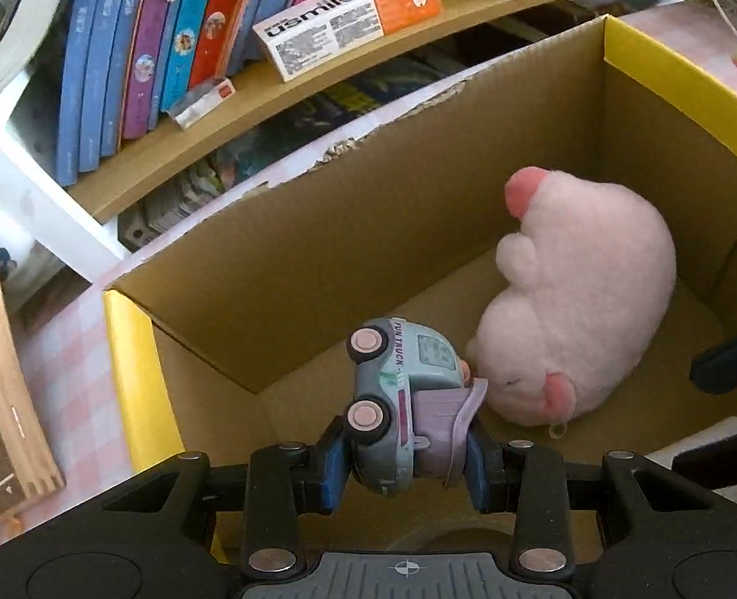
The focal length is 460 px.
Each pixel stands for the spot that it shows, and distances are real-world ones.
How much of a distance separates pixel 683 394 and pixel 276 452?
18.6 cm

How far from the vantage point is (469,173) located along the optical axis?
186 mm

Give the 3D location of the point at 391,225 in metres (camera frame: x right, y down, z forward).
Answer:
(0.010, -0.031, 0.191)

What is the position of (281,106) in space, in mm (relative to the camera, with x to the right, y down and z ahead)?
(-69, -148, 329)

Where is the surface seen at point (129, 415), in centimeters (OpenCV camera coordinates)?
(-7.2, 3.4, 12.2)

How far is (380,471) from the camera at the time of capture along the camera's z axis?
0.12m

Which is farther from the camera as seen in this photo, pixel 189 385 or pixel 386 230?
pixel 386 230

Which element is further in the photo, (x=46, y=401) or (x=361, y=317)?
(x=46, y=401)

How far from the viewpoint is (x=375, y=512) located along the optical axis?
0.20 meters

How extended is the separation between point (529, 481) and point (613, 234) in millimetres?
111

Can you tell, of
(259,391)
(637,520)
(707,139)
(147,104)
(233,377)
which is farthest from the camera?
(147,104)

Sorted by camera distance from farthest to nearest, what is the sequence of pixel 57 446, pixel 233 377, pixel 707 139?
pixel 57 446 > pixel 233 377 > pixel 707 139

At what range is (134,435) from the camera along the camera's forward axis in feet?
0.39

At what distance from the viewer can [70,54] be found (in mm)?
271

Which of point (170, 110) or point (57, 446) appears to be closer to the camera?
point (57, 446)

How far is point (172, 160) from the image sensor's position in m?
0.33

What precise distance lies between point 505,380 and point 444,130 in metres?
0.10

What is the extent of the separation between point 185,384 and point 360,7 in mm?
291

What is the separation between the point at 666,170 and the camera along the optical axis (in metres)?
0.17

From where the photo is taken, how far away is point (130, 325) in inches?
5.82

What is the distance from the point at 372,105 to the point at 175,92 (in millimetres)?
197

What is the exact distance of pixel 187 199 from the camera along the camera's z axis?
394mm

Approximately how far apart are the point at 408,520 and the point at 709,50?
17.42 inches
